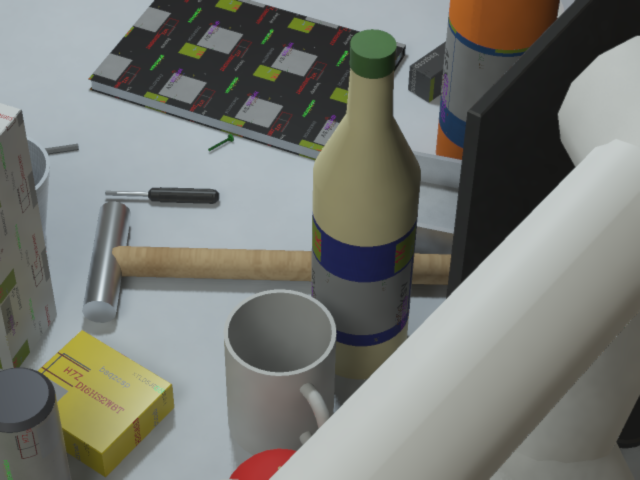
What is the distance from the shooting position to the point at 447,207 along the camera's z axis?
4.262 feet

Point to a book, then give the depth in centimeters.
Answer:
(236, 70), 140.4 centimeters

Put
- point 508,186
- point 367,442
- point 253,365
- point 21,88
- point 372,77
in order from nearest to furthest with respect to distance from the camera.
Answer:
point 367,442, point 508,186, point 372,77, point 253,365, point 21,88

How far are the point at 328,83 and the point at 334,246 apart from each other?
0.351m

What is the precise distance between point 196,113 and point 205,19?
0.132 m

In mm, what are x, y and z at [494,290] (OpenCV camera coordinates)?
(76, 22, 661)

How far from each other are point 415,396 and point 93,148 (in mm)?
772

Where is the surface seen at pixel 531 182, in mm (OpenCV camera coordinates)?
(123, -34, 885)

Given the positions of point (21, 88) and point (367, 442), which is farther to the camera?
point (21, 88)

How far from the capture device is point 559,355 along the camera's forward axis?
25.75 inches

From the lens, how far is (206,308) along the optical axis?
48.06 inches

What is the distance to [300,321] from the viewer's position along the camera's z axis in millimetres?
1118

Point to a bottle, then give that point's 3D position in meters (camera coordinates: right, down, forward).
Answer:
[366,215], at (0.032, -0.017, 1.042)

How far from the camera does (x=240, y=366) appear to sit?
1.055 metres

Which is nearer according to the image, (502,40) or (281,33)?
(502,40)

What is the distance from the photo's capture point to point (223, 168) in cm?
133.3

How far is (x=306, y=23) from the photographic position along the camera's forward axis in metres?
1.453

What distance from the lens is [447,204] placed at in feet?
4.270

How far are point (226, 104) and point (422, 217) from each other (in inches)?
8.50
